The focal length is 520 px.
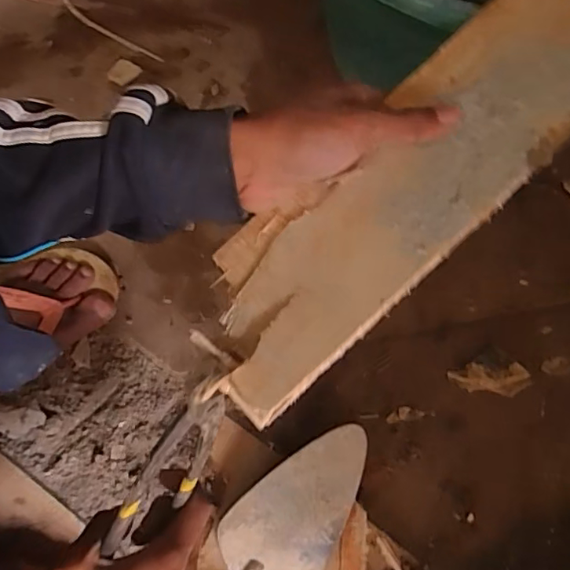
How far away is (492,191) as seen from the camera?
0.260 m

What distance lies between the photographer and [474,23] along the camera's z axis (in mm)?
300

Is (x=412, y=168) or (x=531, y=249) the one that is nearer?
(x=412, y=168)

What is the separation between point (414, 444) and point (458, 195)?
28.3 centimetres

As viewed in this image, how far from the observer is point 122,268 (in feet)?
1.706

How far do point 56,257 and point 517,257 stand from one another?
0.442 metres

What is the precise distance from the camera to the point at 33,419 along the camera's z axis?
1.625 feet

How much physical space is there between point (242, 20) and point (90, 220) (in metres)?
0.370

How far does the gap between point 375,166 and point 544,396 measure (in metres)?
0.312

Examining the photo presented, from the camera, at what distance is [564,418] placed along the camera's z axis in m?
0.469

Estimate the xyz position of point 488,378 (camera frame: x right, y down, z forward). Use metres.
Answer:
(0.183, 0.083, 0.477)

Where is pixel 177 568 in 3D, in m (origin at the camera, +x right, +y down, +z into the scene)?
(-0.062, 0.161, 0.304)

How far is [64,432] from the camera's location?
0.499 metres

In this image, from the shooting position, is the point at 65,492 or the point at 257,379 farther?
the point at 65,492

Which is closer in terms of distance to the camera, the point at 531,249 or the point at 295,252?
the point at 295,252

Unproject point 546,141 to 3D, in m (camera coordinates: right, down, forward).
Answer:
(0.134, -0.074, 0.265)

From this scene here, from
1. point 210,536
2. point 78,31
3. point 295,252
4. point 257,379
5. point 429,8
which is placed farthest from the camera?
point 78,31

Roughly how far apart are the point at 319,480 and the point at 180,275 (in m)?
0.228

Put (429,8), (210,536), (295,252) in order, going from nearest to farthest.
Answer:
(295,252) → (429,8) → (210,536)

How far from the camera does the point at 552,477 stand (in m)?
0.460

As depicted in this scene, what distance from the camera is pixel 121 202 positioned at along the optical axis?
0.945ft

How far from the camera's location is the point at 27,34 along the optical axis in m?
0.574

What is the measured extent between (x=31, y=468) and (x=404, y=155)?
43.5 centimetres
